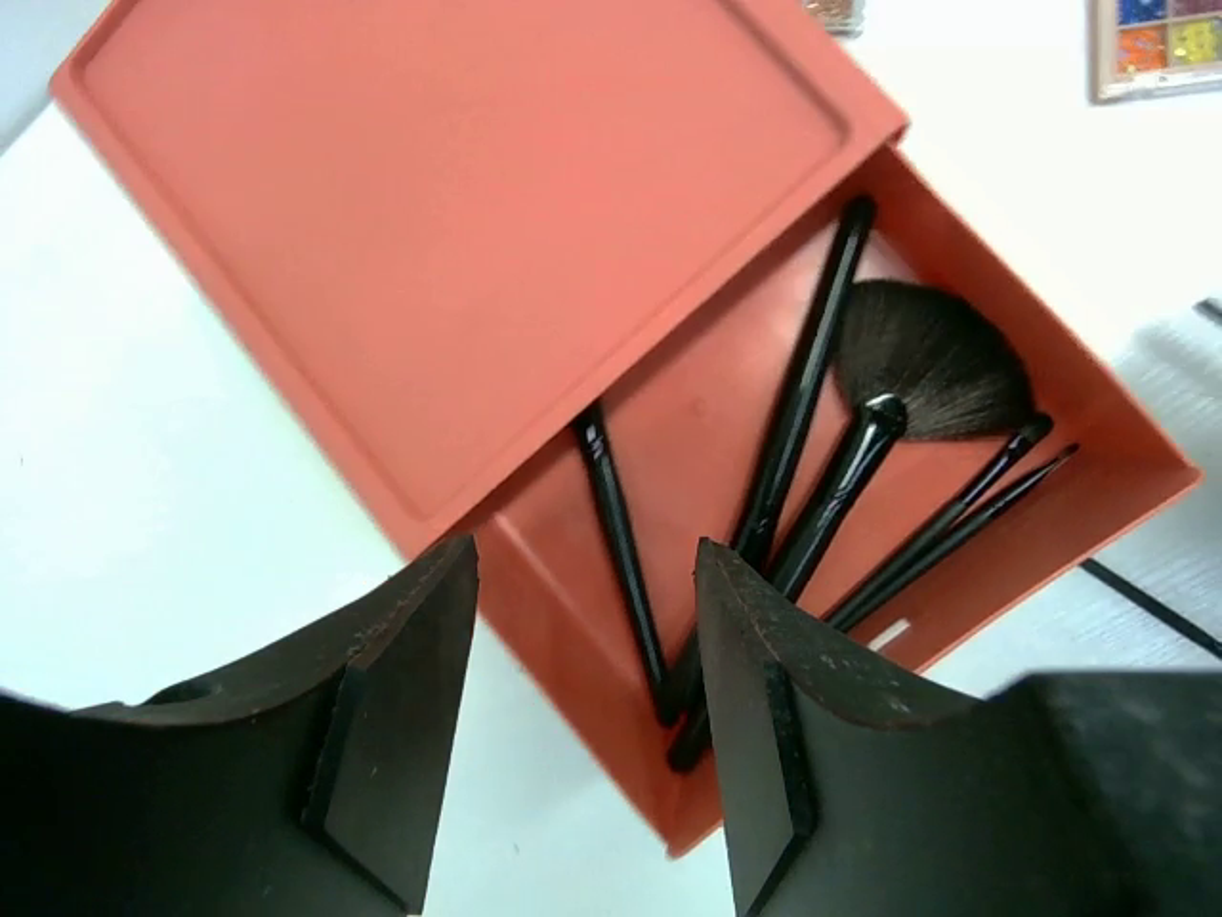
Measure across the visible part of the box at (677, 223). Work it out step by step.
Actual size ≈ 18.3 cm
Endpoints: (356, 489), (860, 73)
Apparent size = sqrt((860 - 356)^2 + (489 - 73)^2) = 654 px
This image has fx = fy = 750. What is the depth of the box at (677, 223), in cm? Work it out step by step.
Depth = focal length * actual size / apparent size = 750 * 18.3 / 654 = 21.0 cm
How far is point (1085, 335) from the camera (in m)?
0.313
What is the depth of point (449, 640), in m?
0.125
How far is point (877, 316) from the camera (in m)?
0.255
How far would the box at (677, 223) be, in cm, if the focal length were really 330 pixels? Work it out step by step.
Depth = focal length * actual size / apparent size = 330 * 18.3 / 654 = 9.2 cm
